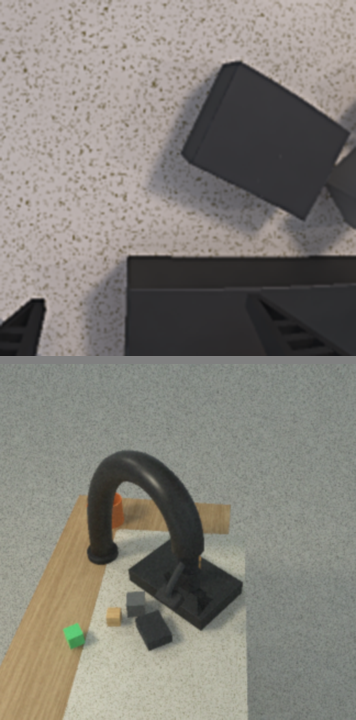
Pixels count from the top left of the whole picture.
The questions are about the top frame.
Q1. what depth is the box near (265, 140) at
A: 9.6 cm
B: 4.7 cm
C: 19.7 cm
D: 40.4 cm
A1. C

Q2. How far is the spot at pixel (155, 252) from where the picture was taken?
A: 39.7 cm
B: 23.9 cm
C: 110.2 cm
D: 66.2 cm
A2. B

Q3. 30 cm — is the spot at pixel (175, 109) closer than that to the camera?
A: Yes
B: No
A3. A

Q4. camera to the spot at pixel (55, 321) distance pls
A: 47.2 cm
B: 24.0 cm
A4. B

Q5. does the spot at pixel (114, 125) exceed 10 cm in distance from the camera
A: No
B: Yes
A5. B

